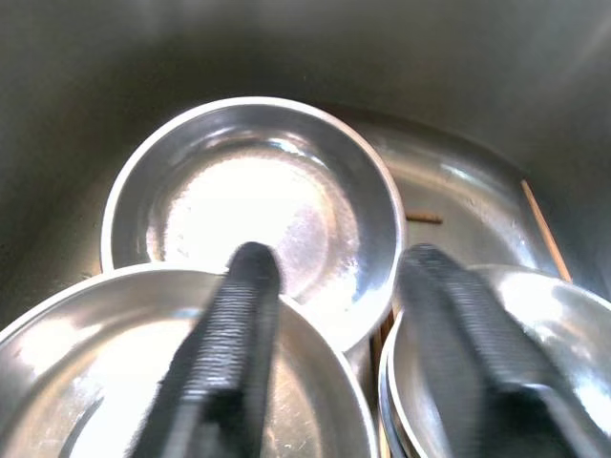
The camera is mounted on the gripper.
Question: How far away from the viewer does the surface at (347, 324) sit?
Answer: 9.8 in

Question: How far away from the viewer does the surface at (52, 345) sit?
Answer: 7.5 in

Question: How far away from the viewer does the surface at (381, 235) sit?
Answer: 11.4 in

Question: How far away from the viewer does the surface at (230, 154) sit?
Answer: 12.2 in

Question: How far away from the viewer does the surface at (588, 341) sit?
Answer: 9.9 in

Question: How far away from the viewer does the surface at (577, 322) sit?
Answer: 10.2 in

